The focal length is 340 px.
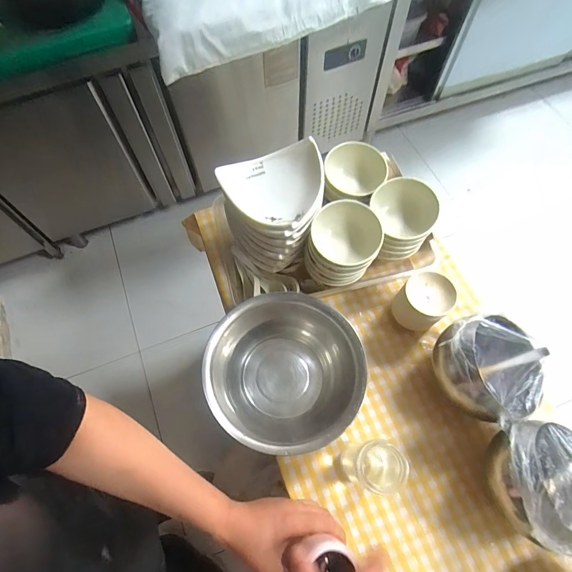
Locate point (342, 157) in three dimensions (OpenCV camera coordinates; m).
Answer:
(0.112, -0.262, 0.741)

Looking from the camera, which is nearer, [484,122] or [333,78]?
[333,78]

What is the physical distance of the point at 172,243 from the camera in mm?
1696

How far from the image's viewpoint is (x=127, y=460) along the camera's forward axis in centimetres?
35.6

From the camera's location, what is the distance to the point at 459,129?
190.2cm

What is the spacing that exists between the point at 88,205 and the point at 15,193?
24.2 cm

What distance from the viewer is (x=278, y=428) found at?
59.2 cm

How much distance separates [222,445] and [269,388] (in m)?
0.681

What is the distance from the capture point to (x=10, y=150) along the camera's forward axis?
3.638 feet

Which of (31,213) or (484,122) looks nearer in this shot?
(31,213)

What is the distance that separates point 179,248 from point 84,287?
502mm

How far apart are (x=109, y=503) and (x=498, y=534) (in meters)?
0.618

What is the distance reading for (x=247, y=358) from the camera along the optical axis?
0.637 metres

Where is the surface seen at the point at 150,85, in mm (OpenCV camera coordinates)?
(-448, -649, 1159)

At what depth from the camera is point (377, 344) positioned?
0.694 metres

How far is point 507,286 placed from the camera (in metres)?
1.599

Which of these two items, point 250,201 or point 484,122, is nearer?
point 250,201

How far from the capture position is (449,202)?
1730 mm

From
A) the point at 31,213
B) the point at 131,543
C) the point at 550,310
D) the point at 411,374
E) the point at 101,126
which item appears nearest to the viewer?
the point at 131,543

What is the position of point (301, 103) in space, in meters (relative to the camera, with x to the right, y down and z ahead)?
(0.057, -0.734, 1.469)

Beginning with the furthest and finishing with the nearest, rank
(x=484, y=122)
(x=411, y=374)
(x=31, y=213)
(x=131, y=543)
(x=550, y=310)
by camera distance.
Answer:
(x=484, y=122), (x=550, y=310), (x=31, y=213), (x=411, y=374), (x=131, y=543)

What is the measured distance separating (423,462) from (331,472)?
0.519 ft

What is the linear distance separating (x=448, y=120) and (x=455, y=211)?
1.717 ft
